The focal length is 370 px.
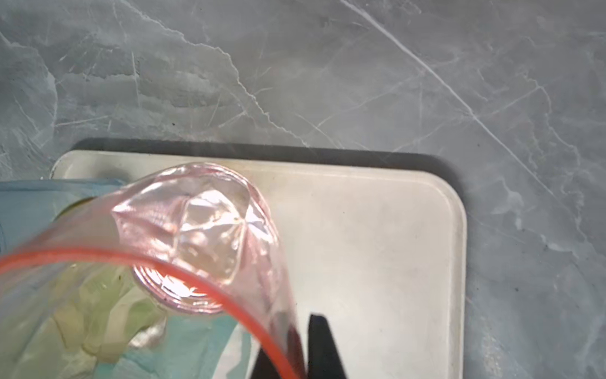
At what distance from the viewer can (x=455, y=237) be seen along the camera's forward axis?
29.7cm

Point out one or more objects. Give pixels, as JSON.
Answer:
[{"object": "pink glass", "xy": [199, 240]}]

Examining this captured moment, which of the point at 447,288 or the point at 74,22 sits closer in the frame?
the point at 447,288

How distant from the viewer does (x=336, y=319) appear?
1.079ft

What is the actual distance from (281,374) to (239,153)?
0.265m

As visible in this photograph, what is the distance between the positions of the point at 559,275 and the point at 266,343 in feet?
0.923

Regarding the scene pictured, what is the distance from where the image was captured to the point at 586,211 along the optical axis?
278mm

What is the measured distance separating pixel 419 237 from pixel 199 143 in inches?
7.96

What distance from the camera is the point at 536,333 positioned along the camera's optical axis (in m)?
0.299

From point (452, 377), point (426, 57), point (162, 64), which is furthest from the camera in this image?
point (162, 64)

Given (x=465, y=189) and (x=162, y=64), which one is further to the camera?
(x=162, y=64)

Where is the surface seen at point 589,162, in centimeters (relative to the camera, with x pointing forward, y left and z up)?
(27.3, -20.4, 2.0)

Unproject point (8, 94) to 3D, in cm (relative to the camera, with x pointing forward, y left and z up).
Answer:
(38.2, 31.6, 9.6)

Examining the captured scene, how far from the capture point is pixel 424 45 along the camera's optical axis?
0.285 meters

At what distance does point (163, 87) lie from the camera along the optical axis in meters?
0.340

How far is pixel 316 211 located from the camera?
319 millimetres

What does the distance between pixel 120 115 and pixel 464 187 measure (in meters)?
0.314

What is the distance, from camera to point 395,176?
29.8 cm
